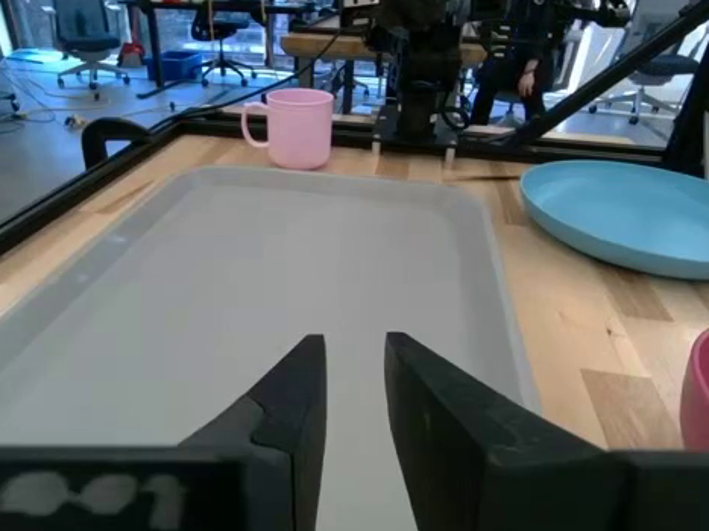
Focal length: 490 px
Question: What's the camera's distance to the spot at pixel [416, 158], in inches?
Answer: The camera sees the spot at pixel [416, 158] at a depth of 28.6 inches.

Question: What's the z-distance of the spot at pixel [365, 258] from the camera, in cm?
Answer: In this image, the depth of the spot at pixel [365, 258] is roughly 46.7 centimeters.

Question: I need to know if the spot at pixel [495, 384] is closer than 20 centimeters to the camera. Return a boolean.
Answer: False

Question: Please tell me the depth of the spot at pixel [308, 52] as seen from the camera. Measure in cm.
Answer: In this image, the depth of the spot at pixel [308, 52] is roughly 196.8 centimeters.

